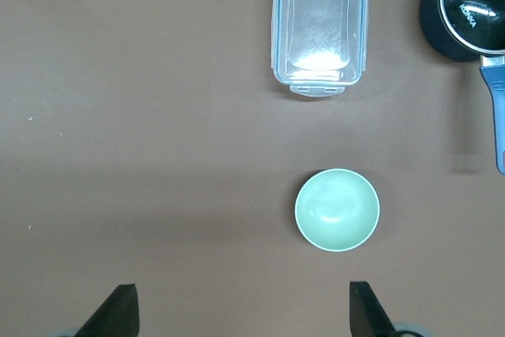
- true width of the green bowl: 0.135 m
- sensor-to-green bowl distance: 0.612 m
